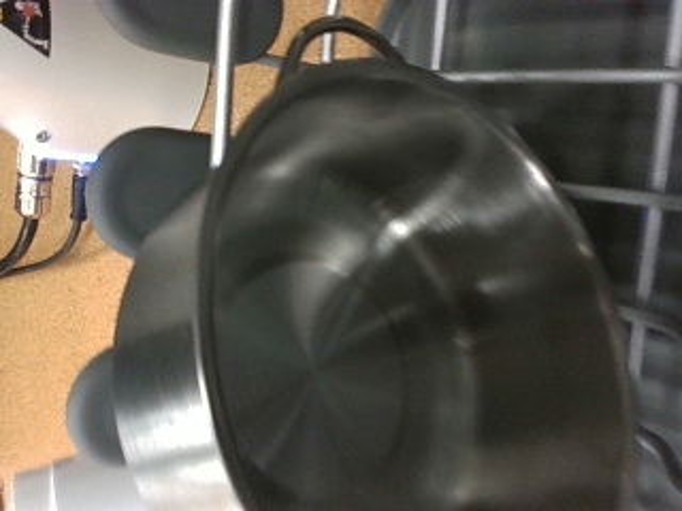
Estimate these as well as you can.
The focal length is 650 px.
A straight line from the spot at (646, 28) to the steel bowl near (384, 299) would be 10.8 cm long.
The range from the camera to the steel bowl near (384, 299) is 19.1 cm.
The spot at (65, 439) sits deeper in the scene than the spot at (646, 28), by 39.7 cm.
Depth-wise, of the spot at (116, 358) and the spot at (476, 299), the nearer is the spot at (116, 358).
